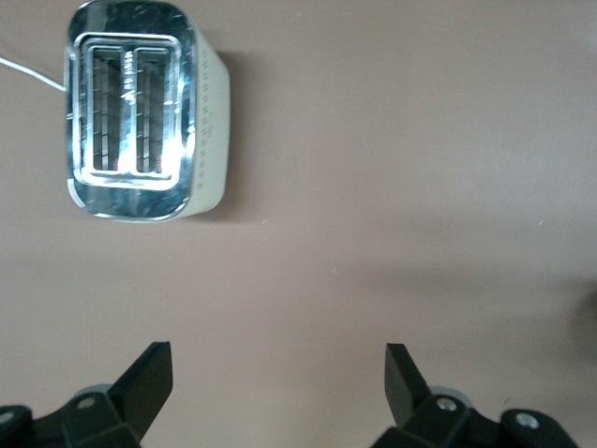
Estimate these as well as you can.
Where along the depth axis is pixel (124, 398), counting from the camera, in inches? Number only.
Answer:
4.5
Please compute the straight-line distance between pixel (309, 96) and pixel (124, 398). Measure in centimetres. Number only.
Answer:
53.5
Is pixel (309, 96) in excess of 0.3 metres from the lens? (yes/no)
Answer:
yes
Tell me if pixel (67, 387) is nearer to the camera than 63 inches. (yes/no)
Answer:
yes
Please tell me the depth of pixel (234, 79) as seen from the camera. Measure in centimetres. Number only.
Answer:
58.0
